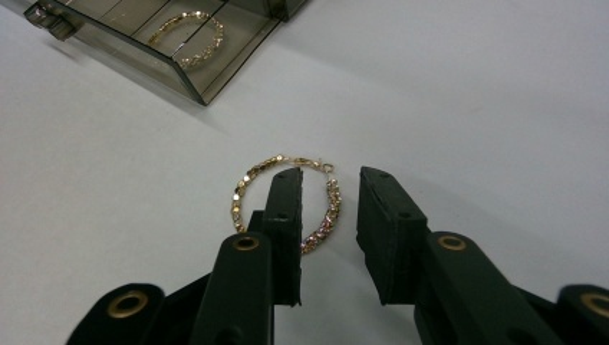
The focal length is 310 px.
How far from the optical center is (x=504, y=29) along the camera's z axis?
0.513 feet

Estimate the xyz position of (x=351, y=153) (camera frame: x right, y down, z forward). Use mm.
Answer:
(20, -8, 134)

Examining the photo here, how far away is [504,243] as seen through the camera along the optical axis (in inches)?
4.32

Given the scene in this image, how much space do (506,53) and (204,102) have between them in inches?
5.83

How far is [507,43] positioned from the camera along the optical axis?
0.498 feet

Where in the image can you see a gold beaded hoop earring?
[239, 196]

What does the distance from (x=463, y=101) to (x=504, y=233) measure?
0.061m

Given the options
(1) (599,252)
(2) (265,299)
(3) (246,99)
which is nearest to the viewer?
(2) (265,299)

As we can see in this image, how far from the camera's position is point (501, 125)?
0.131 meters

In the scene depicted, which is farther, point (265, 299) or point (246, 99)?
point (246, 99)

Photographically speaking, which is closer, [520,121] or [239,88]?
[520,121]

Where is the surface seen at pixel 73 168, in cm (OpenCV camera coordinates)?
(-11.0, -0.2, 14.8)

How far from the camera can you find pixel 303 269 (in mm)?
114

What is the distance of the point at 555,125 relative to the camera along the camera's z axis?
129mm

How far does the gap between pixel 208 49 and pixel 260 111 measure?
0.164ft

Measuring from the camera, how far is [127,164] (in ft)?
0.475

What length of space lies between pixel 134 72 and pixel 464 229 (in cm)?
18.2

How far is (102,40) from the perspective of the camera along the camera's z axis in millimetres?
173
